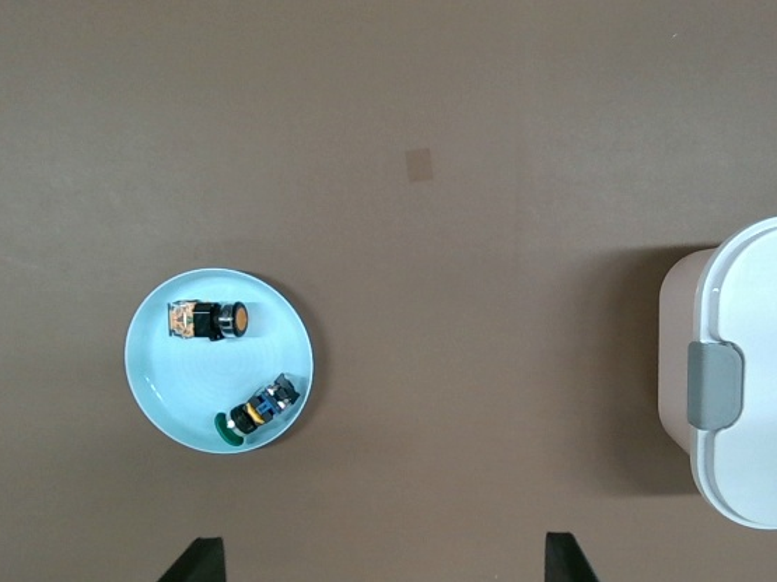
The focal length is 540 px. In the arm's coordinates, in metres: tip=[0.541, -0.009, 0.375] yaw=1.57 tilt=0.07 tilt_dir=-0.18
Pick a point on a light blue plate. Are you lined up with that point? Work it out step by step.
Light blue plate: pixel (184, 381)
Spot straight below the gripper: (417, 342)
Gap right in the picture ≈ -0.237 m
Gap up in the picture ≈ -0.035 m
Picture right, in the arm's axes = (cos(yaw), sin(yaw)) = (cos(1.57), sin(1.57)) = (0.001, 1.000)
Picture up, in the arm's axes = (-sin(yaw), cos(yaw)) = (-1.000, 0.001)
Move = gap right × picture right + gap up × picture up = -0.237 × (0.001, 1.000) + (-0.035) × (-1.000, 0.001) = (0.035, -0.237) m
Target = tip + move = (0.541, -0.009) + (0.035, -0.237) = (0.576, -0.246) m
Distance to move = √(0.035² + (-0.237)²) = 0.240 m
Lined up (within 0.02 m)? 0.240 ≥ 0.02, so no
